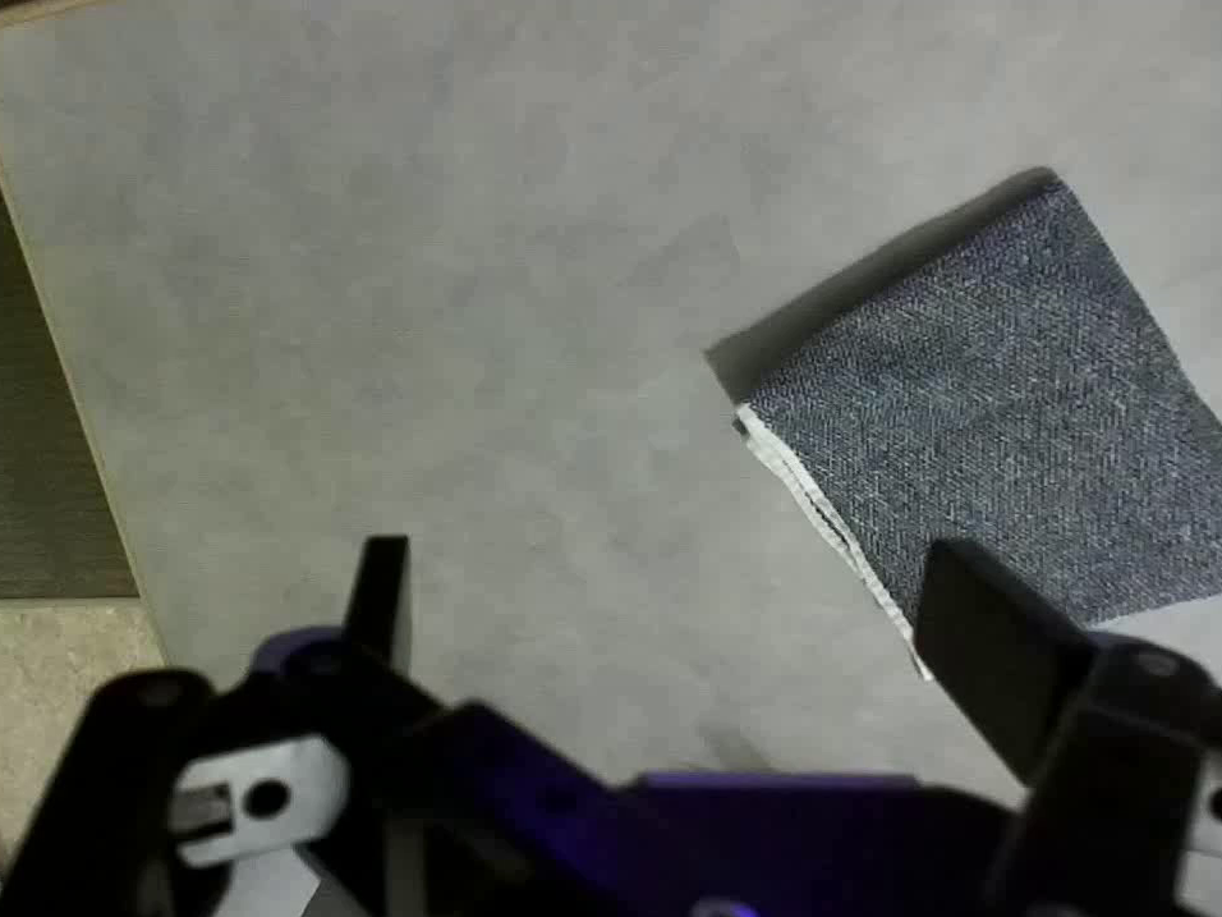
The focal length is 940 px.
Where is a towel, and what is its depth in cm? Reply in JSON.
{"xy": [1032, 411], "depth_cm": 53.7}
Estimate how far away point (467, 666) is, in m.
0.752
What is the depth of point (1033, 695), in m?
0.129
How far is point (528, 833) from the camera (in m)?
0.081
